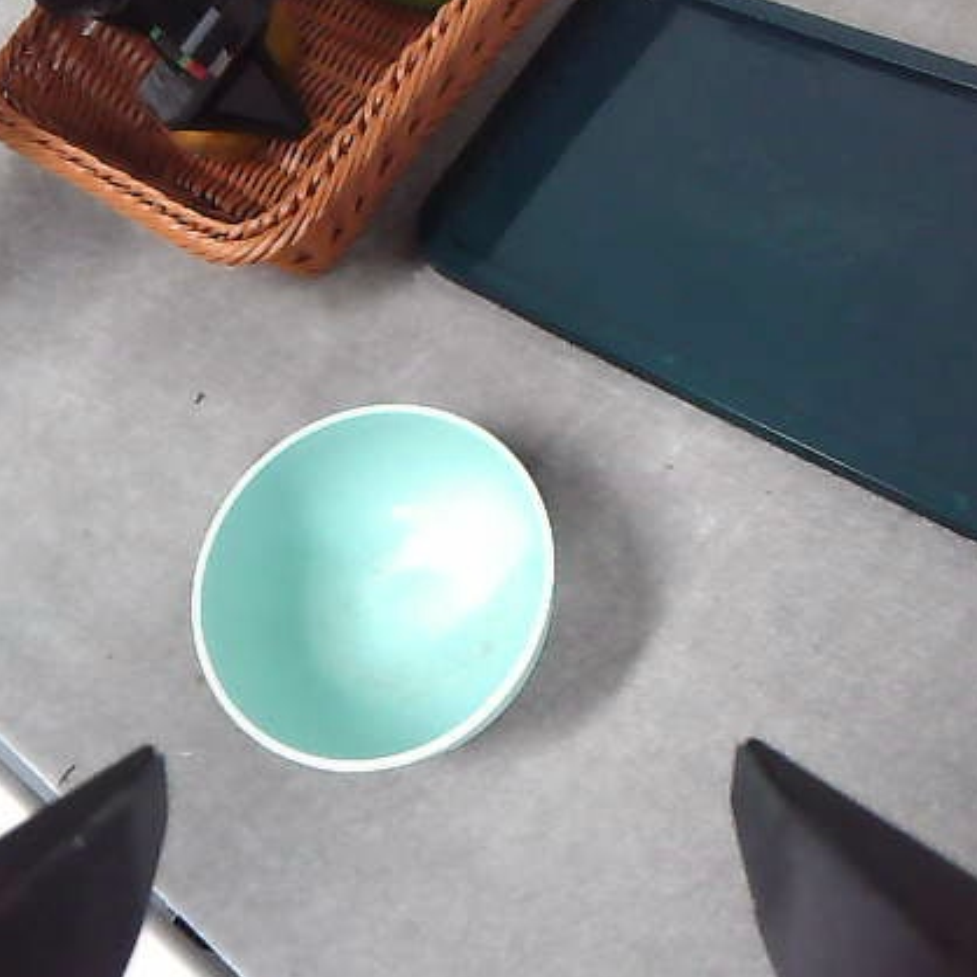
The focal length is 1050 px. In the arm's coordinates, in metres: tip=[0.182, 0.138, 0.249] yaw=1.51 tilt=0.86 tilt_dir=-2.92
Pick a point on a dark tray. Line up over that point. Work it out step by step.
Dark tray: pixel (828, 251)
Where the gripper would land: (678, 934)
Error right in the image ≈ 0.074 m
Error up in the image ≈ 0.229 m
Image right, in the arm's axes = (cos(yaw), sin(yaw)) = (cos(1.51), sin(1.51)) = (0.061, 0.998)
Image up, in the arm's axes = (-sin(yaw), cos(yaw)) = (-0.998, 0.061)
Move = error right × image right + error up × image up = 0.074 × (0.061, 0.998) + 0.229 × (-0.998, 0.061) = (-0.224, 0.088) m
Goal = tip + move = (0.182, 0.138) + (-0.224, 0.088) = (-0.042, 0.226) m
Distance to move = √((-0.224)² + 0.088²) = 0.241 m
Lined up before the move (within 0.02 m)? 0.241 ≥ 0.02, so no
